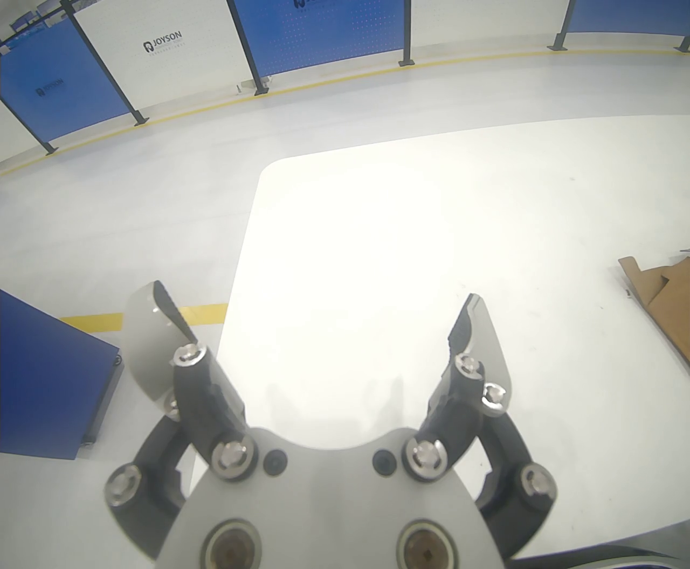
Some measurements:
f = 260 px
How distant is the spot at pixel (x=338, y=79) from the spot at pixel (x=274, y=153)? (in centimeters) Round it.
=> 133
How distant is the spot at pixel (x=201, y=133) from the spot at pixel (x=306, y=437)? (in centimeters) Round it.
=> 292
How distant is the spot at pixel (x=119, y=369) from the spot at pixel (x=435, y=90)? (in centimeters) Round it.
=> 295
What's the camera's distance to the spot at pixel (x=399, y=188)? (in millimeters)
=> 427
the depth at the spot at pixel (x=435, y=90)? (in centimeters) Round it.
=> 209
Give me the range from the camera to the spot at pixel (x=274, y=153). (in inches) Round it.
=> 77
